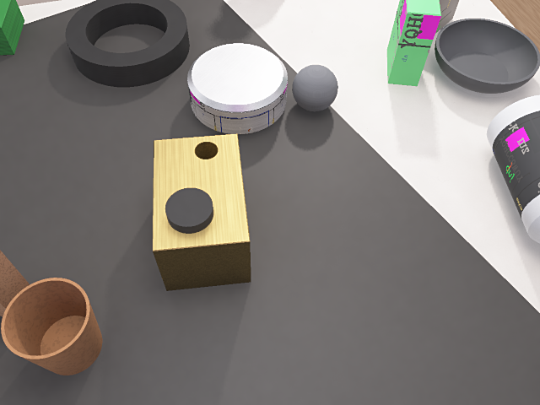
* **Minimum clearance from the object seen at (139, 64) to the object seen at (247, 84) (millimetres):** 32 millimeters
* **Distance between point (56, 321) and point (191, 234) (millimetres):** 108 millimeters
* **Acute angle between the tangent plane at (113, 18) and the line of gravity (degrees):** 0°
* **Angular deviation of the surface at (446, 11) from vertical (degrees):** 0°
